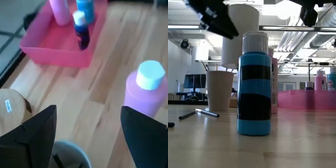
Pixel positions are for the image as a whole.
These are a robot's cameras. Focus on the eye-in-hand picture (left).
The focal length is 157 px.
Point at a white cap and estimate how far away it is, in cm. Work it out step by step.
Pixel: (149, 75)
Edges: (143, 88), (155, 60)
Apparent size = √((155 − 143)² + (88 − 60)²) = 30 px
Physical size ≈ 3.3 cm
Distance = focal length × physical size / apparent size = 157 × 3.3 / 30 = 17.3 cm
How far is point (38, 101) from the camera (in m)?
0.373
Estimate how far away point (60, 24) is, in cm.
50.6
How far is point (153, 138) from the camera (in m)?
0.069
